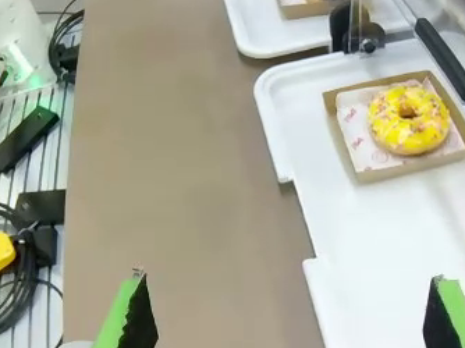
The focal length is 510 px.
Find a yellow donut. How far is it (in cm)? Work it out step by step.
Location: (410, 121)
Edges: (369, 121), (450, 121)
Span in the image = 450 - 369 = 81 px
True span ≈ 9.3 cm
Depth = focal length · true span / span in the image = 510 · 9.3 / 81 = 58.6 cm
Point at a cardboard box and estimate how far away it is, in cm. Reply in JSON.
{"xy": [415, 163], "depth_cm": 53.1}
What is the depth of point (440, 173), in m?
0.536
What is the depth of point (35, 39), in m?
0.952
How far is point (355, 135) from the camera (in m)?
0.586
